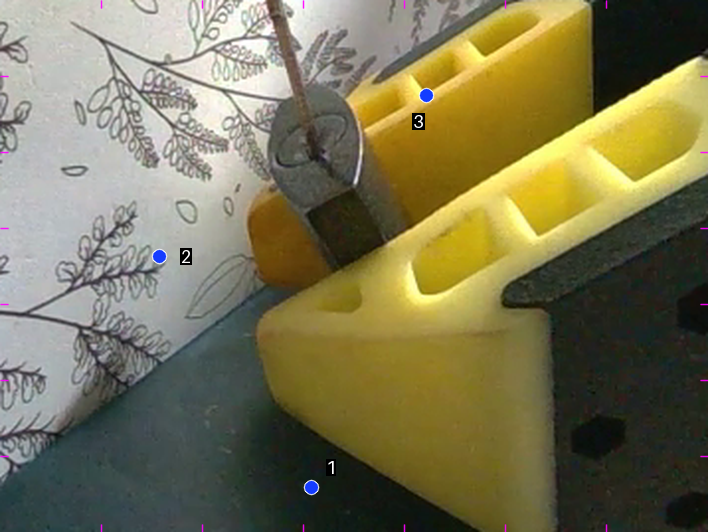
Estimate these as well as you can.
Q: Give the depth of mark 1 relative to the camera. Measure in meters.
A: 0.105
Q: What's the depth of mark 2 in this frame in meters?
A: 0.128
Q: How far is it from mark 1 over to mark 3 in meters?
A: 0.059
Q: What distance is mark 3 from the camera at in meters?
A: 0.117
